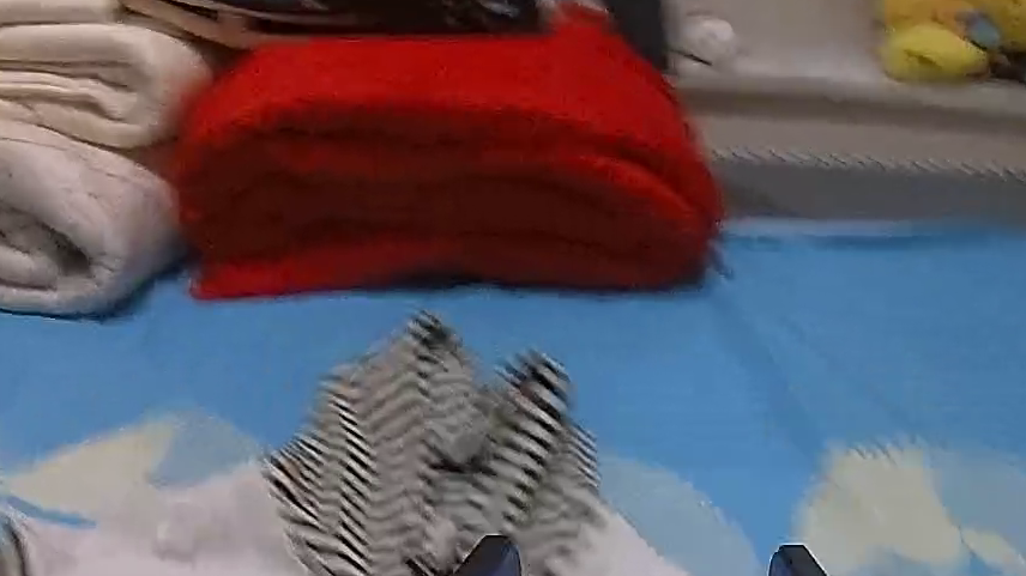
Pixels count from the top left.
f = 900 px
To reach the bed cover @ (1011,399), the bright red fuzzy fabric mound @ (544,162) would have to move horizontally in the image, toward the right.
Considering only the image's vertical axis, the way the bright red fuzzy fabric mound @ (544,162) lies from the bed cover @ (1011,399) is up.
